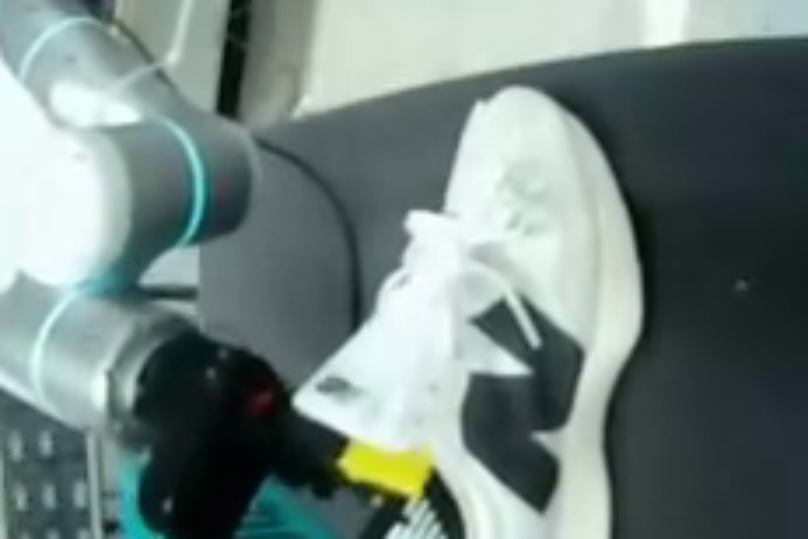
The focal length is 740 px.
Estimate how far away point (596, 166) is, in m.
0.358
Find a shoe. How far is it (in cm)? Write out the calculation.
Location: (498, 337)
Edges: (344, 348), (615, 382)
Apparent span = sqrt((615 - 344)^2 + (382 - 348)^2) = 273 px
Physical span ≈ 13.3 cm
Distance = focal length * physical span / apparent span = 740 * 13.3 / 273 = 36.1 cm
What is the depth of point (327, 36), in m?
2.474
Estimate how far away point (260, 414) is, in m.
0.376
